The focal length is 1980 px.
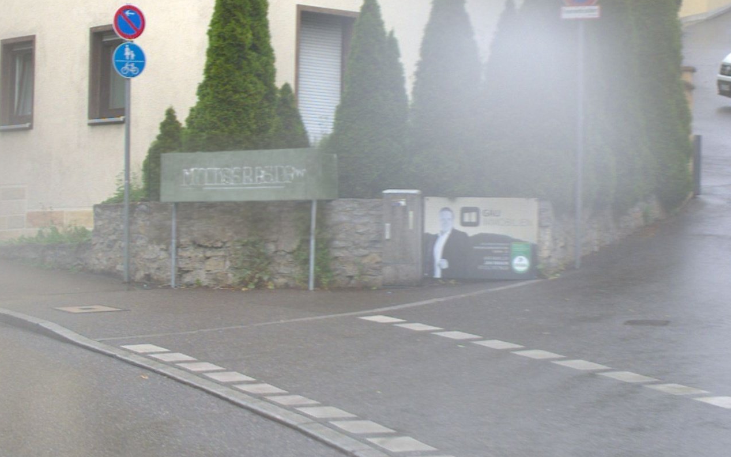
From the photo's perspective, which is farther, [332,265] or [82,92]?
[82,92]

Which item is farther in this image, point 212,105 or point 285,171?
point 212,105

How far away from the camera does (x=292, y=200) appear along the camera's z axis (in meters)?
21.1

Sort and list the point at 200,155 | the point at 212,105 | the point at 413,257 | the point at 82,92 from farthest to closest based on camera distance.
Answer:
the point at 82,92 > the point at 212,105 > the point at 200,155 > the point at 413,257

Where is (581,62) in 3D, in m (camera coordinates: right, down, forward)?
(2.28, -1.74, 20.94)

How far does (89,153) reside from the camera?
2565cm

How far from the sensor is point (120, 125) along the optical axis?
82.5 feet

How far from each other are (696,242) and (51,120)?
29.4ft

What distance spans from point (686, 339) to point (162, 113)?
33.8ft

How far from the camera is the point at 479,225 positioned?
20.6m

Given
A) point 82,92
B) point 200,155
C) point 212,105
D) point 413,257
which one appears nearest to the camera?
point 413,257

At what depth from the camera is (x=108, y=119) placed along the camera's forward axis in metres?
25.4

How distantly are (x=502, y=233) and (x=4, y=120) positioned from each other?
952 cm

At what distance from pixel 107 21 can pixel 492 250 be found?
737cm

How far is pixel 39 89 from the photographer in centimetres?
2721

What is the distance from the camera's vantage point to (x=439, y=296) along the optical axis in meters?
20.9

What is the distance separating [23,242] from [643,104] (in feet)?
28.8

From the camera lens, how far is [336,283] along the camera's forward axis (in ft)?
68.7

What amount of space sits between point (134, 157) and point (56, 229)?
1.80m

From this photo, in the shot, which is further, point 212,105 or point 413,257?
point 212,105

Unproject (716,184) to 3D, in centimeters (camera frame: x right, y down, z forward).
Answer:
(467, -58, 2653)

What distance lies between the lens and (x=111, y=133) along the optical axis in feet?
82.6

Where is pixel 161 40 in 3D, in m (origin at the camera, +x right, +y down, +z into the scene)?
(-2.53, -2.32, 24.37)
